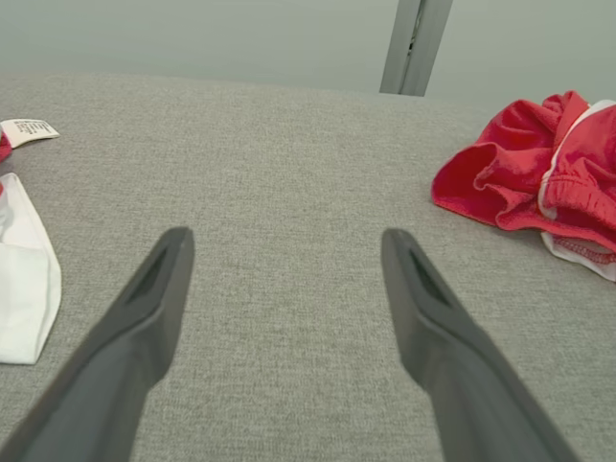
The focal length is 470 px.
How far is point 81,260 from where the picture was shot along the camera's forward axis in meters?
0.22

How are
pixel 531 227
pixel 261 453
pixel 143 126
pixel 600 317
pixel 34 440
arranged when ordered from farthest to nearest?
pixel 143 126 > pixel 531 227 > pixel 600 317 > pixel 261 453 > pixel 34 440

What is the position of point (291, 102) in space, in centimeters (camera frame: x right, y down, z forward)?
(-1.4, -11.0, 39.7)

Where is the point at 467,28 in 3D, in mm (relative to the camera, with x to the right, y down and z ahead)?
(234, -299, 698)

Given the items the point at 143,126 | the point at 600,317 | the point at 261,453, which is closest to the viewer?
the point at 261,453

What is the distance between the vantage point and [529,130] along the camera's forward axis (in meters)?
0.31

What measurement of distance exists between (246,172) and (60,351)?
6.01 inches

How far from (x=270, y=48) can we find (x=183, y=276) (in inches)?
25.93

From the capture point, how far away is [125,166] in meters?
0.29

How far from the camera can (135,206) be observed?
0.838 ft

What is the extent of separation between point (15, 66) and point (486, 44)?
2.329 ft

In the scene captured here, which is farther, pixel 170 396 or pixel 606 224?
pixel 606 224

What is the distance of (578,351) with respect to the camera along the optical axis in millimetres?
220

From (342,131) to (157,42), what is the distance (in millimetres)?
447

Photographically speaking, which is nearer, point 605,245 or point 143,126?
point 605,245

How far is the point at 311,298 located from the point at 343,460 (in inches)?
2.85

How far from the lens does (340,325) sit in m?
0.21

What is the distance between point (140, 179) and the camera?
0.28m

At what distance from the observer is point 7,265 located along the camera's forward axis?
0.20m

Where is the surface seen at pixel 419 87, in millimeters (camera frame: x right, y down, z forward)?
(175, -226, 750)

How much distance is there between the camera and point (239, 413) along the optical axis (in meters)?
0.18

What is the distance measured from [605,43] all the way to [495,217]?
0.64 meters

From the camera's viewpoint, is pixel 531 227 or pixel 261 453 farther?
pixel 531 227
